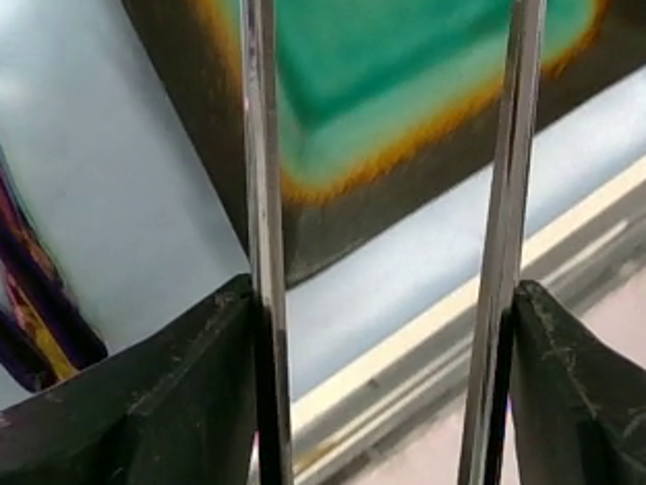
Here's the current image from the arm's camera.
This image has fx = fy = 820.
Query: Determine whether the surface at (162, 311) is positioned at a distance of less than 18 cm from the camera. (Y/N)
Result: N
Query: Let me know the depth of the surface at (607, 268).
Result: 40.0 cm
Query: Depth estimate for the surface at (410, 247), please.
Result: 34.1 cm
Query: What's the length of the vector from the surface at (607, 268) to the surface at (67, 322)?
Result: 25.7 cm
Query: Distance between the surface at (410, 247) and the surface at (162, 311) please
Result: 10.4 cm
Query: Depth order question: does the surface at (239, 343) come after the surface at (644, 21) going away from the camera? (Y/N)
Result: N
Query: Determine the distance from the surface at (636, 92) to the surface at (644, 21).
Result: 4.3 cm
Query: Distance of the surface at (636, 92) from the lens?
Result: 37.0 cm
